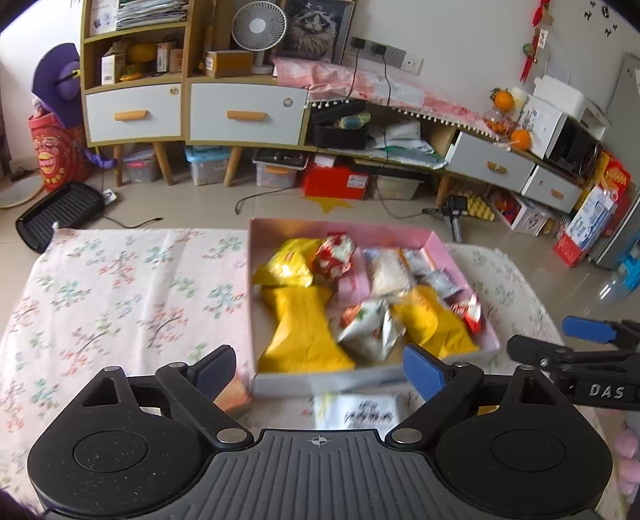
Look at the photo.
Judging by eye, the spot at pixel 219,44 is 69.7 centimetres from the camera.
A string stretched from the spot at pixel 293,109 to the spot at pixel 478,107 would measure 90.0 centimetres.
The camera sees the spot at pixel 297,411 at a depth of 23.7 centimetres.
